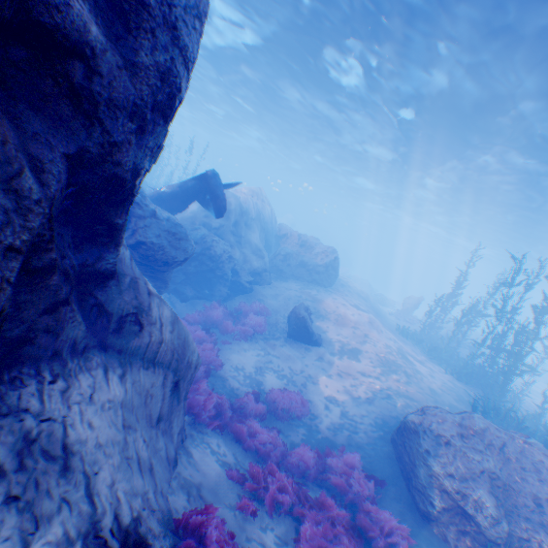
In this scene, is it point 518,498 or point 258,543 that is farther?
point 518,498

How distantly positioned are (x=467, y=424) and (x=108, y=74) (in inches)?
422

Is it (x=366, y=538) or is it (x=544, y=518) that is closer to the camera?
(x=366, y=538)

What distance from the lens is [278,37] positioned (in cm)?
1715

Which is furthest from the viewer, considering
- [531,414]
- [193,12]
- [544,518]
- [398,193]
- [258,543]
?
[398,193]

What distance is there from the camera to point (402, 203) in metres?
40.4

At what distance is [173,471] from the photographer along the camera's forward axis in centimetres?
526

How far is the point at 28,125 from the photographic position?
7.86ft

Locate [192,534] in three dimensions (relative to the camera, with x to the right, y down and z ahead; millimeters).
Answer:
(-1087, 3478, 4111)

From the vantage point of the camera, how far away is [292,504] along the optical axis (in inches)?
259

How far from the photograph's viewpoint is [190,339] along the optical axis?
20.0 ft

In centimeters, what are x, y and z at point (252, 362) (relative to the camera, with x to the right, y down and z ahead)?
(-86, 355, 1244)

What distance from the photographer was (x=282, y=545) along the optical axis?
17.6 ft

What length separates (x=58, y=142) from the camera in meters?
2.59

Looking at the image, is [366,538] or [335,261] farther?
[335,261]

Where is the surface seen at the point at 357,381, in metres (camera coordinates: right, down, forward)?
(3.32, 4.30, 12.35)

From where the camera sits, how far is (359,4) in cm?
1253

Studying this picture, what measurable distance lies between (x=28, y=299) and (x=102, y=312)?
1.48 m

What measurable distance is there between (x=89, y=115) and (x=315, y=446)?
9.07 m

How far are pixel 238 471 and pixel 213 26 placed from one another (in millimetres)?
23228

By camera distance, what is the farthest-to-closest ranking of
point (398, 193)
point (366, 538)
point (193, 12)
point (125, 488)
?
point (398, 193), point (366, 538), point (125, 488), point (193, 12)

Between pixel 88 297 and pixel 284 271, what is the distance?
1688 centimetres

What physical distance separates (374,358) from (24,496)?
44.0 ft
